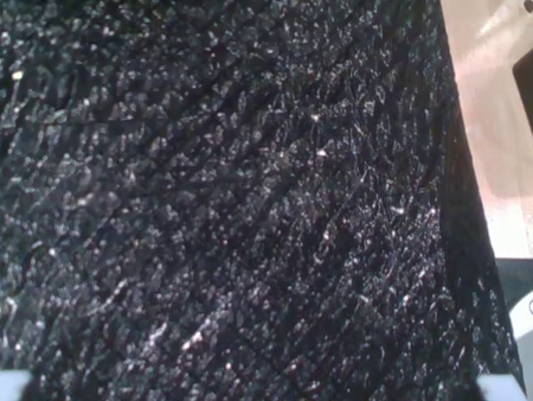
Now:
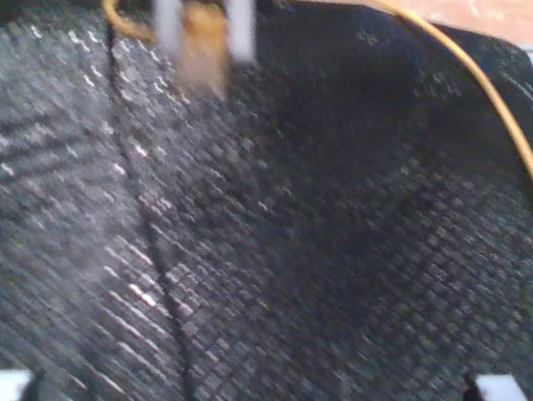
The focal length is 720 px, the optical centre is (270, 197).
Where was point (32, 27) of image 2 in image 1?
out of view
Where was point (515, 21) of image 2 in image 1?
out of view
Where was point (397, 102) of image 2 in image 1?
out of view
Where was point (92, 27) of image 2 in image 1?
out of view
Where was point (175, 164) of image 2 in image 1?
out of view
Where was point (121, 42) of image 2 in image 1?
out of view
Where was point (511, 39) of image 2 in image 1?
out of view
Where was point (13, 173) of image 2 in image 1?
out of view
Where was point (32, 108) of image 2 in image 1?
out of view
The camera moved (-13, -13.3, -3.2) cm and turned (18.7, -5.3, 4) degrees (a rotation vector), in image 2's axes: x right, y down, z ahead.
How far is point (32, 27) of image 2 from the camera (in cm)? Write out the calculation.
Same point in image 1: out of view, so can't triangulate
Estimated depth ≈ 45.6 cm
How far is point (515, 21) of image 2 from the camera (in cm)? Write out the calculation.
Same point in image 1: out of view, so can't triangulate
Estimated depth ≈ 66.5 cm
